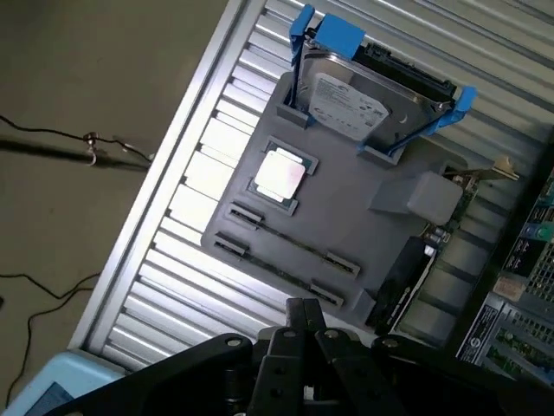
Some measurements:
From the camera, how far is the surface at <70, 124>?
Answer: About 4.1 feet.
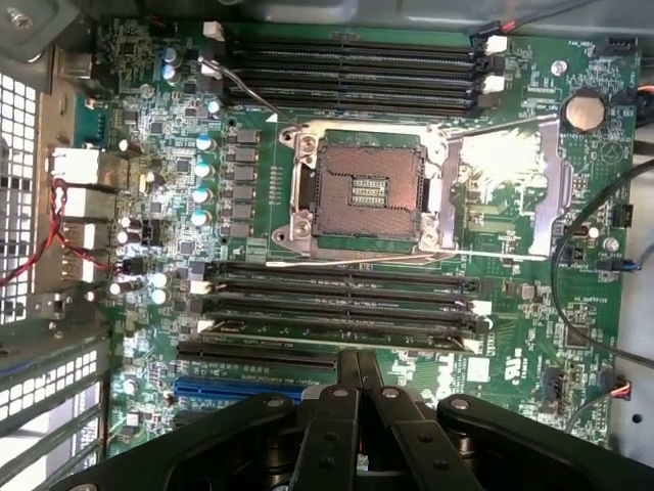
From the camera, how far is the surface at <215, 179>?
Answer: About 0.7 feet.
